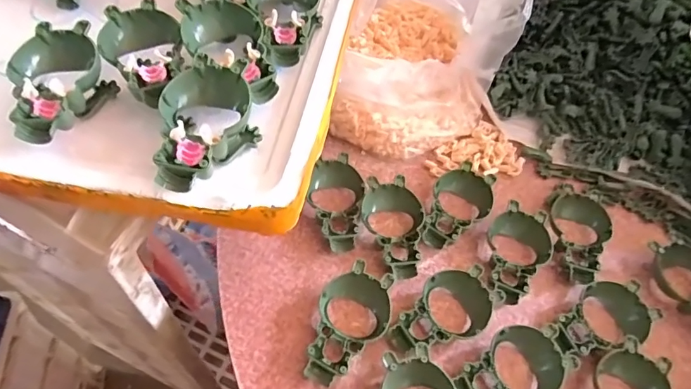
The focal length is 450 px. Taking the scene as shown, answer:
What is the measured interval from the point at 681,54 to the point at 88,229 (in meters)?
0.67

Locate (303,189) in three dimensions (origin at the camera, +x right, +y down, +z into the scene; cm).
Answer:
(-2.8, -0.3, 29.3)

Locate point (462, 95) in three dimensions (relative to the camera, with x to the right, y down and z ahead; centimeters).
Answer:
(13.6, -11.5, 52.3)

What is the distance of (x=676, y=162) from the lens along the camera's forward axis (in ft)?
1.75

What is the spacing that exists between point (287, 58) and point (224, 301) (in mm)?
213

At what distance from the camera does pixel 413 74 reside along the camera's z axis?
494 mm

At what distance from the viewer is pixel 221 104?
0.32 meters

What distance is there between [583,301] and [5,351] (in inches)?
30.72

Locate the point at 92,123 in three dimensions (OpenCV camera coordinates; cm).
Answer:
(-18.9, -5.3, 33.0)

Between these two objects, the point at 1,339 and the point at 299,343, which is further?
the point at 1,339

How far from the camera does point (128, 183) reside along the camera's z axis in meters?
0.28

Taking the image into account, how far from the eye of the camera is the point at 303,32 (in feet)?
1.21

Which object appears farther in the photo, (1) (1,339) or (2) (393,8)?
(1) (1,339)

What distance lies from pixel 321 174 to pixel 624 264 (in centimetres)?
32.6

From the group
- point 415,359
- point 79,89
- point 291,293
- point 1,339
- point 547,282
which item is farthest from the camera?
point 1,339

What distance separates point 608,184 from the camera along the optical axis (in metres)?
0.51

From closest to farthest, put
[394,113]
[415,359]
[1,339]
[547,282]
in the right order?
[415,359] < [547,282] < [394,113] < [1,339]

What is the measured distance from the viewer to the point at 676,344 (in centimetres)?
42.3

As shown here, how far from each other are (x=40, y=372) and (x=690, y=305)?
94.9 cm

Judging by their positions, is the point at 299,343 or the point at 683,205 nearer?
the point at 299,343

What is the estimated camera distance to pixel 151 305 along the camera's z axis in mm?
374

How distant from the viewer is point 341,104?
0.48m

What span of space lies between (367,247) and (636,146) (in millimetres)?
362
